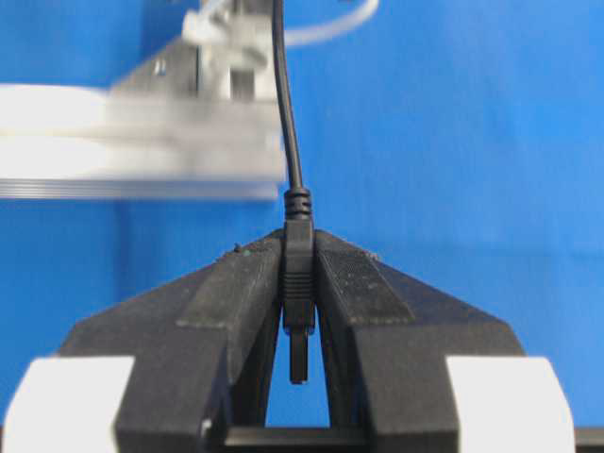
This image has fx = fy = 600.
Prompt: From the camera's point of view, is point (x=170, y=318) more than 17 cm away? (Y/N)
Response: N

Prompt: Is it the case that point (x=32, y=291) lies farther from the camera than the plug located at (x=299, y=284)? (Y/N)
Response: Y

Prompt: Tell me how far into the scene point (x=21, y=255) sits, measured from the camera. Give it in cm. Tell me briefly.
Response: Looking through the camera, point (x=21, y=255) is about 20.3 cm away.

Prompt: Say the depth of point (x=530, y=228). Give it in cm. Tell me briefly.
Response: Relative to the camera, point (x=530, y=228) sits at a depth of 23.9 cm.

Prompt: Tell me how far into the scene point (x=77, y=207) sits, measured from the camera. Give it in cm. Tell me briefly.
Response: Point (x=77, y=207) sits 21.0 cm from the camera.

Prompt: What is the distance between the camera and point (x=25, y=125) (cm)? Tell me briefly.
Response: The range from the camera to point (x=25, y=125) is 19.3 cm.

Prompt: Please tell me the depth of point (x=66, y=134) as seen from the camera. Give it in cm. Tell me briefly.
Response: The estimated depth of point (x=66, y=134) from the camera is 19.4 cm.

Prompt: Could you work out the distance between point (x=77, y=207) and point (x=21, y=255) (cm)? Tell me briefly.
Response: The distance from point (x=77, y=207) to point (x=21, y=255) is 2.5 cm.

